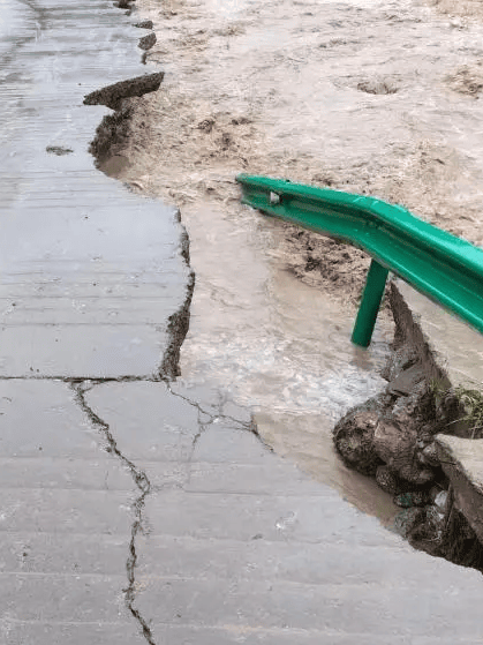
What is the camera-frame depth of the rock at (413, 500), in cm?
270.3
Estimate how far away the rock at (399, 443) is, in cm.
284.2
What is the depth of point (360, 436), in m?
2.959
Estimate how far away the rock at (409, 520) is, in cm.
260.7
